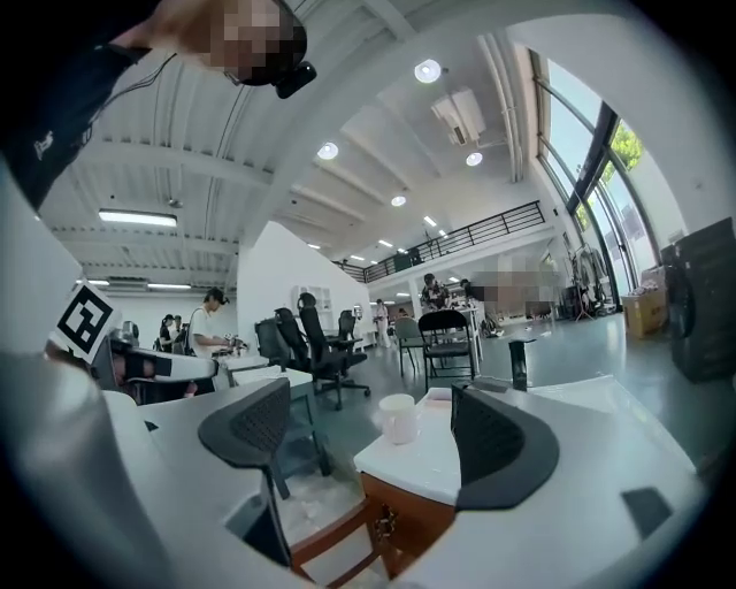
Input: How far off is the spot at pixel (x=268, y=288) from whoever took this picture?
Output: Around 3.0 m.
Input: Need the farther of the cup at (x=398, y=417) and the spot at pixel (x=406, y=343) from the camera.
Output: The spot at pixel (x=406, y=343).
Input: What's the distance to the spot at pixel (x=276, y=255) from the camera position?
Output: Around 3.3 m.
Input: What distance separates the spot at pixel (x=332, y=197) from the camera?
Output: Around 5.8 m.
Input: Tell me the distance from the camera to the spot at pixel (x=350, y=333).
Output: Around 3.6 m.
Input: Please report the distance between the lens and the spot at pixel (x=216, y=231).
Output: Around 2.2 m.
Input: Could you work out the distance between the spot at pixel (x=276, y=255) and the cup at (x=398, y=417)?
Output: Around 3.7 m.
Input: what is distance of the spot at pixel (x=262, y=344) to the camera
Output: Around 2.2 m.
